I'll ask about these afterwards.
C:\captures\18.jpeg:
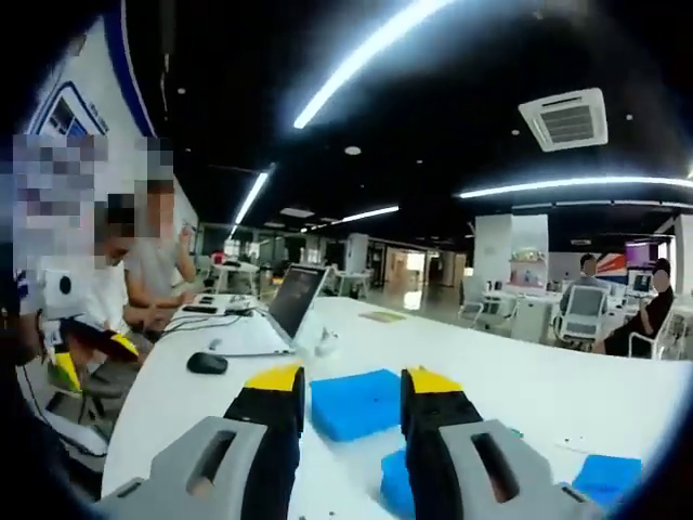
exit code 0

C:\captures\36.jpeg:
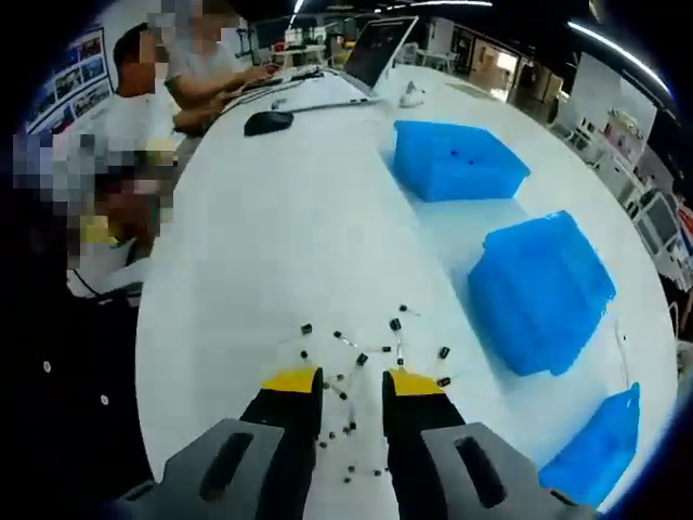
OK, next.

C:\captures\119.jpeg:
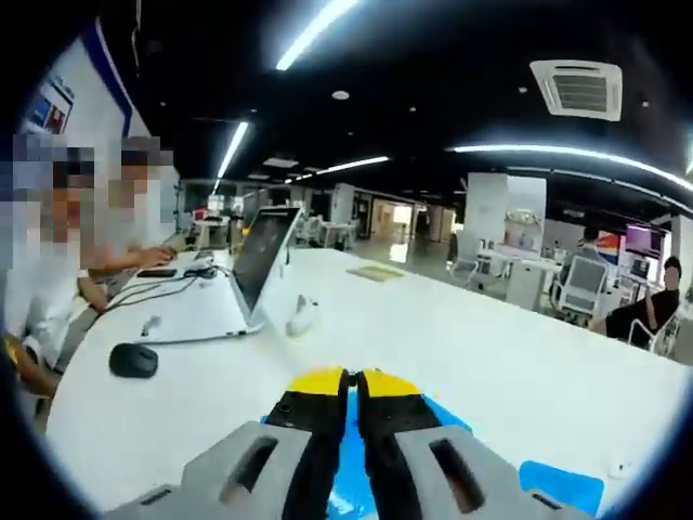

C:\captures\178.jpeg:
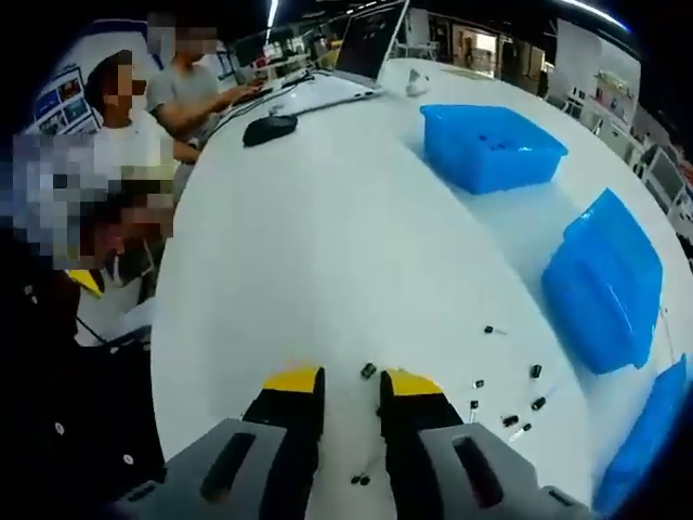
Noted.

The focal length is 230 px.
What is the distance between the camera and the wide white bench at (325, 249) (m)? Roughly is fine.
0.2
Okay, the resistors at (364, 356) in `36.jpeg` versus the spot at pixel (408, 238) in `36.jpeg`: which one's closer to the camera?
resistors at (364, 356) in `36.jpeg`
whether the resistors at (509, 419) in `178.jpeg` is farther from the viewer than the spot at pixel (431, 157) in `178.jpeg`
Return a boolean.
False
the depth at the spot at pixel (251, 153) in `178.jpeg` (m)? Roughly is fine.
0.3
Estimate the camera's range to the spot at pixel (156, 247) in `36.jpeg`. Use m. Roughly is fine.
0.2
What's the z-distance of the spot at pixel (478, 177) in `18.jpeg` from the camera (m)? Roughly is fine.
3.0
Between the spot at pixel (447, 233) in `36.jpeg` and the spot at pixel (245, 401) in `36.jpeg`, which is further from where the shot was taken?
spot at pixel (447, 233) in `36.jpeg`
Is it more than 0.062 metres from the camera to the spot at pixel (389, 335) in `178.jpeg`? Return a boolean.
True
